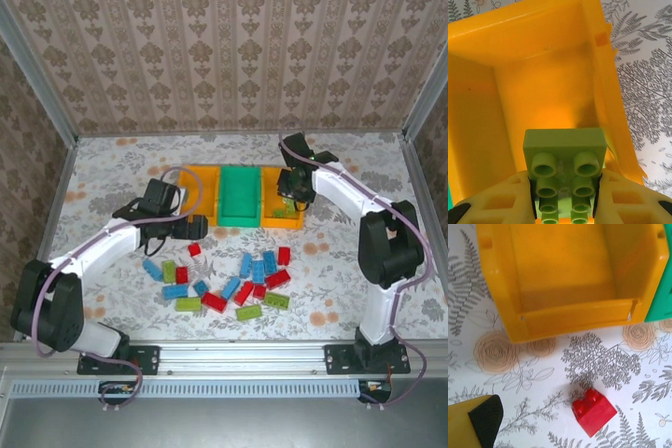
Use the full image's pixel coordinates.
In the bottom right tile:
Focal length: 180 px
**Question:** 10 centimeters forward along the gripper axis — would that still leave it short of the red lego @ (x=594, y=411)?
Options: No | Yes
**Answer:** No

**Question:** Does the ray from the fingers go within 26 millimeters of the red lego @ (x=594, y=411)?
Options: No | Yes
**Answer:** No

